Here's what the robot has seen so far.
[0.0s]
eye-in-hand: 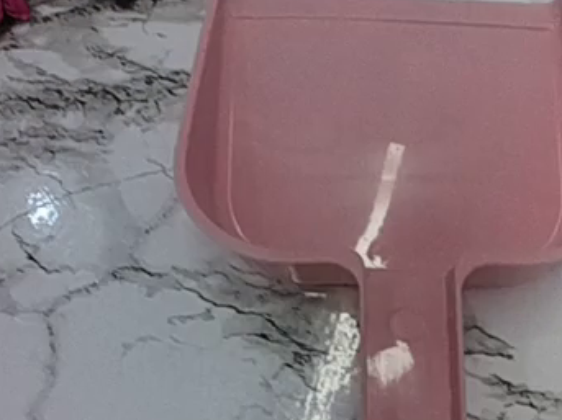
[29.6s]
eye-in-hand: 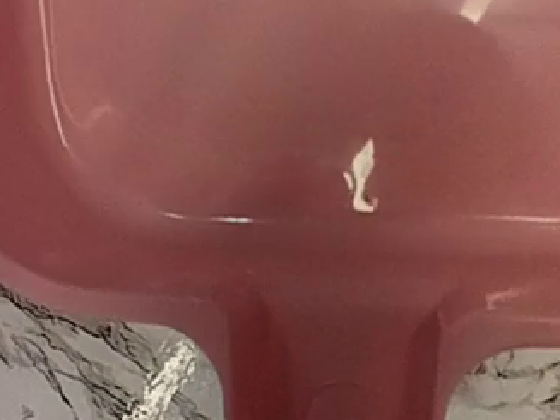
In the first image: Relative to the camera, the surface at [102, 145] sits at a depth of 21.0cm.
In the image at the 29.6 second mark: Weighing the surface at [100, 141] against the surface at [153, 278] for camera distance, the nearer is the surface at [153, 278].
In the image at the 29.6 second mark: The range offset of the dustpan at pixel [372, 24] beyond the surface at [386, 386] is 2.7cm.
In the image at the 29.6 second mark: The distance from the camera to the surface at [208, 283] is 7.5cm.
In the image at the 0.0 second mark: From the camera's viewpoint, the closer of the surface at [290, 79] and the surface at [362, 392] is the surface at [362, 392].
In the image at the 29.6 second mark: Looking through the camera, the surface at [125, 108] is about 10.2cm away.
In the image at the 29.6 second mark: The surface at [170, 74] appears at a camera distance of 10.0cm.
